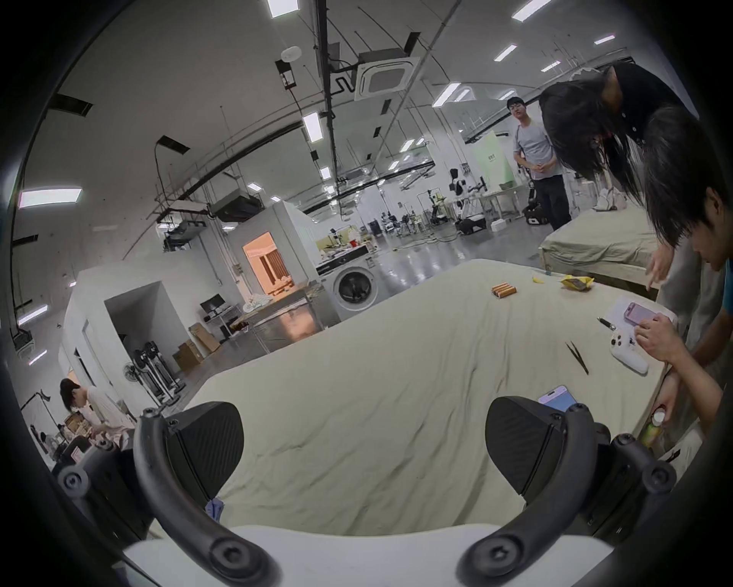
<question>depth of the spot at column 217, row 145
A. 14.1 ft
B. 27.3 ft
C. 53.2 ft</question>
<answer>A. 14.1 ft</answer>
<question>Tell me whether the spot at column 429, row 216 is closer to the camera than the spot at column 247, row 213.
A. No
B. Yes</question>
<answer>A. No</answer>
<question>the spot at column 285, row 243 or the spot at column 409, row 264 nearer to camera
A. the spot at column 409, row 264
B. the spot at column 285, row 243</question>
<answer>A. the spot at column 409, row 264</answer>
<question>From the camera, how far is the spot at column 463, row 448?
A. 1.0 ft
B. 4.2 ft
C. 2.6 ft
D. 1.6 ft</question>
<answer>A. 1.0 ft</answer>
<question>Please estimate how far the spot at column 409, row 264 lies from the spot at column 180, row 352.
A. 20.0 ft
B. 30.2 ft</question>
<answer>A. 20.0 ft</answer>
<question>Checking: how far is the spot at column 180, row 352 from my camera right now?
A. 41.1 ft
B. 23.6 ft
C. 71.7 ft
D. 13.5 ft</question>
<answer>D. 13.5 ft</answer>
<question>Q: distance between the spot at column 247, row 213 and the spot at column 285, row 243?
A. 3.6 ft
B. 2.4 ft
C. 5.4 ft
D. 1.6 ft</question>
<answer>C. 5.4 ft</answer>
